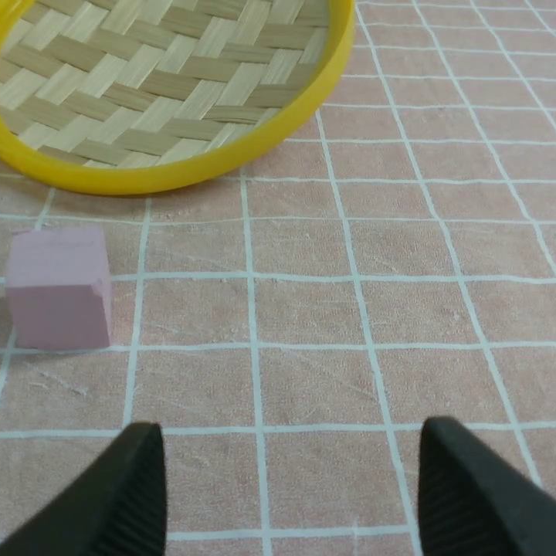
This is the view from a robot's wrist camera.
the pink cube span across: 37 millimetres.
